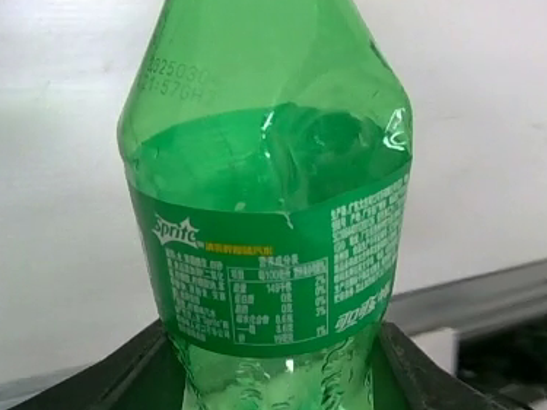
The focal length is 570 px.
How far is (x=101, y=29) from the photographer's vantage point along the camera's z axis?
1.281ft

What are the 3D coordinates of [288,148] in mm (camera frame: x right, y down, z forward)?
(2, -9, 95)

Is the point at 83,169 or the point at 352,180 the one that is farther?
the point at 83,169

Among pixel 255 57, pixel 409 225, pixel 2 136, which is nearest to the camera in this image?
pixel 255 57

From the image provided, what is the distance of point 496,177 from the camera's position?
564mm

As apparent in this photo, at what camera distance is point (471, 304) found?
0.573m

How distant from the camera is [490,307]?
1.927 ft

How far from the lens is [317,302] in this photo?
0.106 meters

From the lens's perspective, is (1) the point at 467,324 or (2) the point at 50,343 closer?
(2) the point at 50,343

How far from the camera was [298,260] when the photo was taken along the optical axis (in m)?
0.100

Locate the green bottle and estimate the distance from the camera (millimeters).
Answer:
[267, 203], 95 millimeters

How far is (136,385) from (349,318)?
0.042 meters

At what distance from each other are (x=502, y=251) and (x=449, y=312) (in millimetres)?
88

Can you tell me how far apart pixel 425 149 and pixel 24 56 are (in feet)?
1.081

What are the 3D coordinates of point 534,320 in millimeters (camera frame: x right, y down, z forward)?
(288, 127, 607)

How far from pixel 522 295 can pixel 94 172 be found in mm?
462

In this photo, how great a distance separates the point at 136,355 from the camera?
0.109 m

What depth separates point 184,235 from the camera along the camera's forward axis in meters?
0.101
